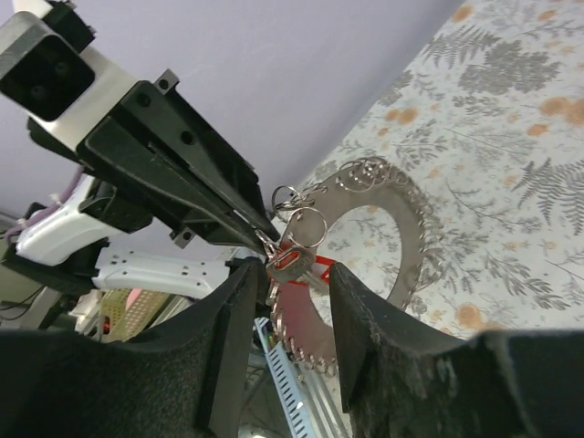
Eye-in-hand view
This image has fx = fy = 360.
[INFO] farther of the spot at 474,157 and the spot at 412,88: The spot at 412,88
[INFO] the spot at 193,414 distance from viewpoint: 6.6 centimetres
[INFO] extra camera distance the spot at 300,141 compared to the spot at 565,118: 37.0 centimetres
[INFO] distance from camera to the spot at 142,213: 34.5 centimetres
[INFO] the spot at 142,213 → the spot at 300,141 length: 54.4 centimetres
